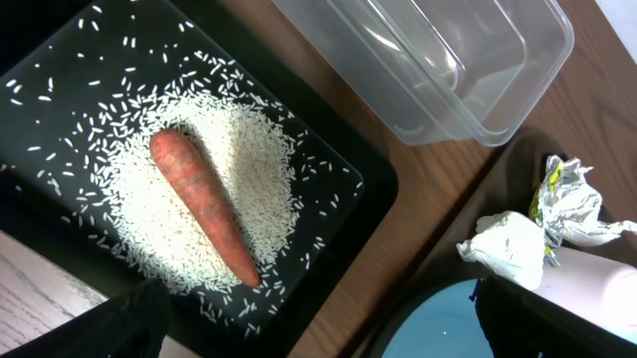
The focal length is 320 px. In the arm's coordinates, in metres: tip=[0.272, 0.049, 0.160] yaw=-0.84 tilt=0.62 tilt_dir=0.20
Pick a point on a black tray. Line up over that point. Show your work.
Black tray: pixel (32, 208)
Going straight down, the gripper lands at: (245, 235)
Gap right in the picture: about -0.137 m
Gap up in the picture: about 0.021 m
Picture right, in the arm's axes = (cos(yaw), sin(yaw)) = (cos(-0.84), sin(-0.84)) = (0.667, -0.745)
Picture up, in the arm's axes = (-sin(yaw), cos(yaw)) = (0.745, 0.667)
Move = gap right * picture right + gap up * picture up = -0.137 * (0.667, -0.745) + 0.021 * (0.745, 0.667) = (-0.076, 0.116) m
Target = tip + move = (0.272, 0.049) + (-0.076, 0.116) = (0.196, 0.165) m
Length of the move = sqrt((-0.076)^2 + 0.116^2) = 0.139 m
Lined up before the move (within 0.02 m)? 0.139 >= 0.02, so no
